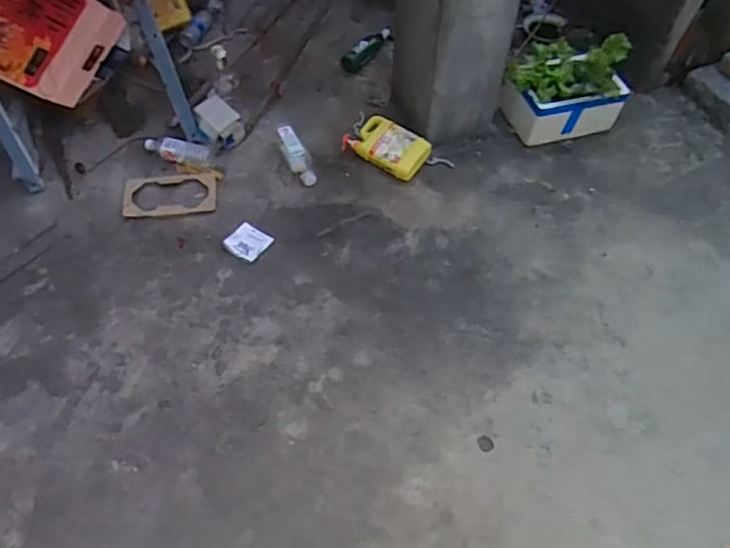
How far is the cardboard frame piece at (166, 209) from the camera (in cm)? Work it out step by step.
Edges: (123, 198), (217, 191)
Real span ≈ 28.1 cm
Span in pixels = sqrt((217 - 123)^2 + (198 - 191)^2) = 94 px
Focal length ≈ 590 px
Depth = focal length * real span / span in pixels = 590 * 28.1 / 94 = 176.4 cm
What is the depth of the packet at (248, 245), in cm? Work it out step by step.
Edges: (233, 255), (259, 229)
Real span ≈ 10.5 cm
Span in pixels = sqrt((259 - 233)^2 + (255 - 229)^2) = 37 px
Depth = focal length * real span / span in pixels = 590 * 10.5 / 37 = 167.4 cm
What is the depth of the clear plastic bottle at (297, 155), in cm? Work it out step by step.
Edges: (281, 125), (311, 186)
Real span ≈ 21.0 cm
Span in pixels = sqrt((311 - 281)^2 + (186 - 125)^2) = 68 px
Depth = focal length * real span / span in pixels = 590 * 21.0 / 68 = 182.2 cm
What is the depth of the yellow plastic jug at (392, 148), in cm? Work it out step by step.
Edges: (345, 134), (417, 171)
Real span ≈ 25.4 cm
Span in pixels = sqrt((417 - 345)^2 + (171 - 134)^2) = 81 px
Depth = focal length * real span / span in pixels = 590 * 25.4 / 81 = 185.0 cm
